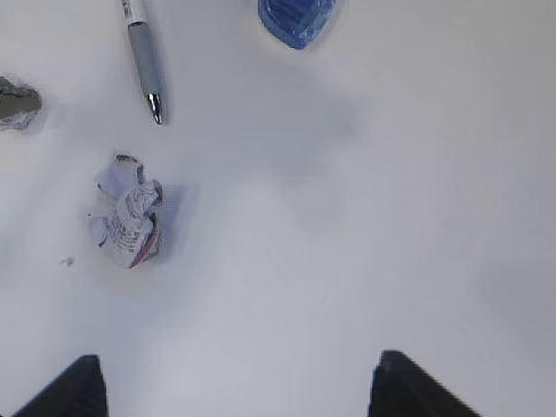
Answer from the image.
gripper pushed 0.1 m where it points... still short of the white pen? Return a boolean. true
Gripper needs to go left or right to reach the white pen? left
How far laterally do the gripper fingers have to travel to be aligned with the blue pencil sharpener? right 0.039 m
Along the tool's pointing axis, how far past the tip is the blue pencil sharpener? about 0.241 m
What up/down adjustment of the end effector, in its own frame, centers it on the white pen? up 0.054 m
